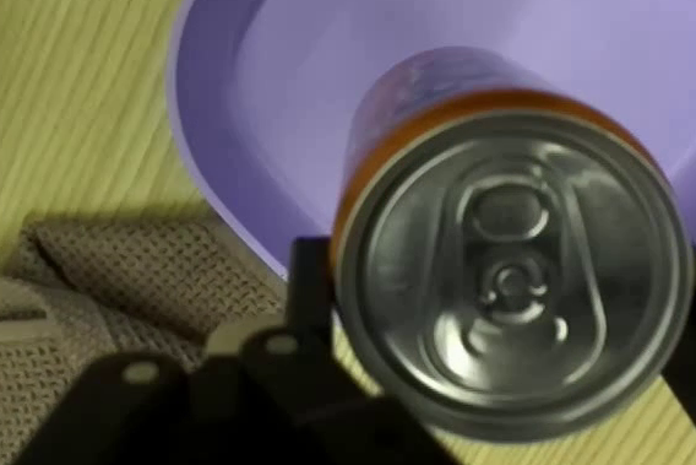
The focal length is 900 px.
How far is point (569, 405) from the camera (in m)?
0.146
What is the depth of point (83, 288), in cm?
32.5
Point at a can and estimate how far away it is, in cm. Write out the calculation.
Position in the image: (515, 250)
Edges: (335, 218), (693, 282)
Apparent size = √((693 - 335)² + (282 - 218)²) = 364 px
Real size ≈ 5.7 cm
Depth = focal length × real size / apparent size = 900 × 5.7 / 364 = 14.1 cm
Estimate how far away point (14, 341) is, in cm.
31.8
